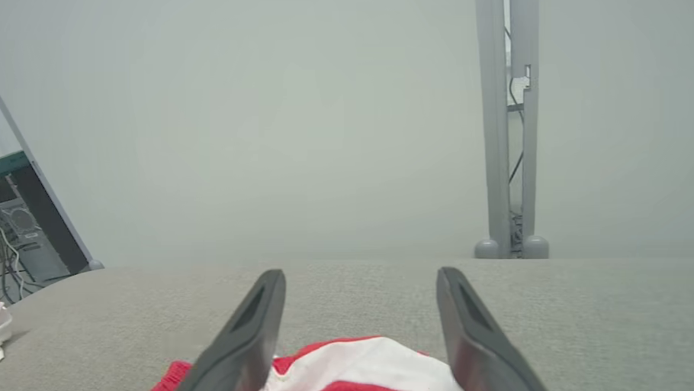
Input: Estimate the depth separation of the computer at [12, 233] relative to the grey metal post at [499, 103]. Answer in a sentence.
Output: The additional distance from the camera to the computer at [12, 233], beyond the grey metal post at [499, 103], is 93.5 centimetres.
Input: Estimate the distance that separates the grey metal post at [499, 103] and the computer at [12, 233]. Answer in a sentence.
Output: The 3D distance between the grey metal post at [499, 103] and the computer at [12, 233] comes to 184.2 centimetres.
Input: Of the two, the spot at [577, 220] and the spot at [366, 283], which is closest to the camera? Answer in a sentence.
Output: Comparing how far the spot at [577, 220] and the spot at [366, 283] are from the camera, the nearer is the spot at [366, 283].
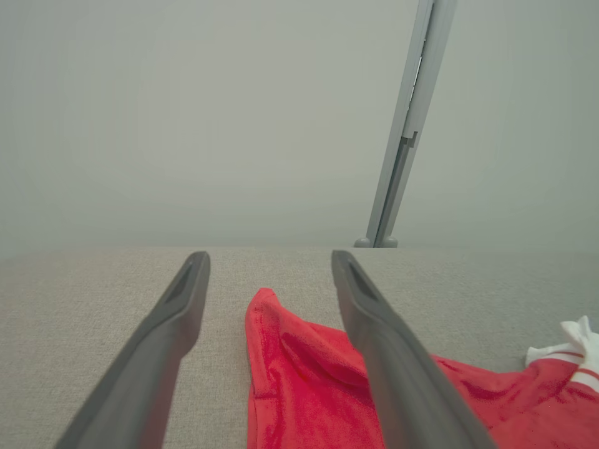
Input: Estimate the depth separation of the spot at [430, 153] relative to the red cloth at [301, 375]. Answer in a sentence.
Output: The additional distance from the camera to the spot at [430, 153], beyond the red cloth at [301, 375], is 50.1 centimetres.
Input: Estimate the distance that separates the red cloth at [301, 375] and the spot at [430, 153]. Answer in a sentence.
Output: The 3D distance between the red cloth at [301, 375] and the spot at [430, 153] comes to 64.8 centimetres.
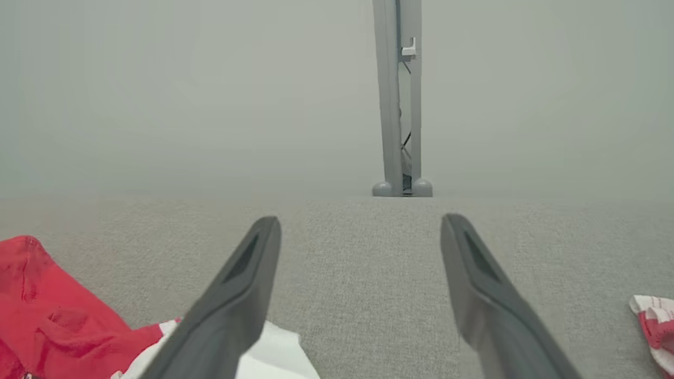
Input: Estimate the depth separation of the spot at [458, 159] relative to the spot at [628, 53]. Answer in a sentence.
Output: The additional distance from the camera to the spot at [458, 159], beyond the spot at [628, 53], is 15.0 centimetres.
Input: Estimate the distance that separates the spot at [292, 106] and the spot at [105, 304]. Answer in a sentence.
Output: The 3D distance between the spot at [292, 106] and the spot at [105, 304] comes to 49.3 centimetres.
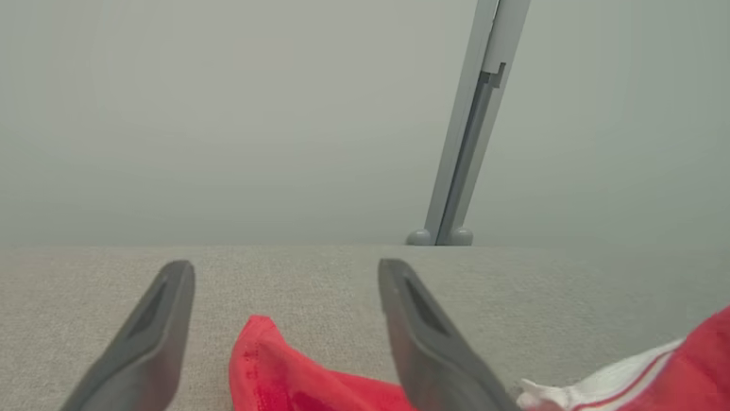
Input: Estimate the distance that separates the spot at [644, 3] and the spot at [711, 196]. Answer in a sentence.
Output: The 3D distance between the spot at [644, 3] and the spot at [711, 196] comes to 40.1 centimetres.
